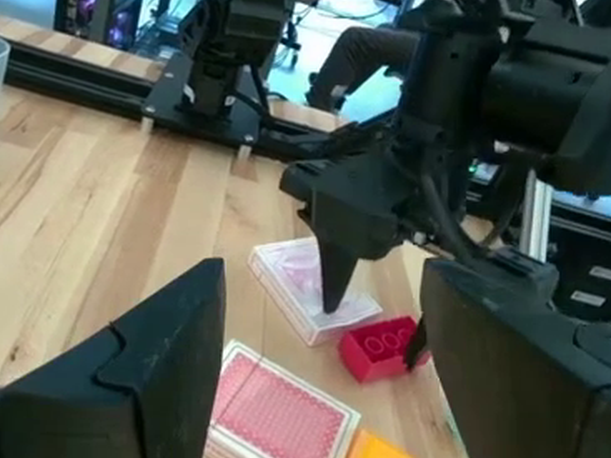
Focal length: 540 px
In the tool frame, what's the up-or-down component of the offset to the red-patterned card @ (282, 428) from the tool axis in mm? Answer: In the eye-in-hand camera, the up/down gap between the gripper's aim and the red-patterned card @ (282, 428) is 171 millimetres down.
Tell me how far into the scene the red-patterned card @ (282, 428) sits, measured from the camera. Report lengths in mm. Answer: The red-patterned card @ (282, 428) sits 298 millimetres from the camera.
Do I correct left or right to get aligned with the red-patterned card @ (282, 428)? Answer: Relative to my fingers, the red-patterned card @ (282, 428) is on my left.
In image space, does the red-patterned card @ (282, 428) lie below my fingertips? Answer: Yes.
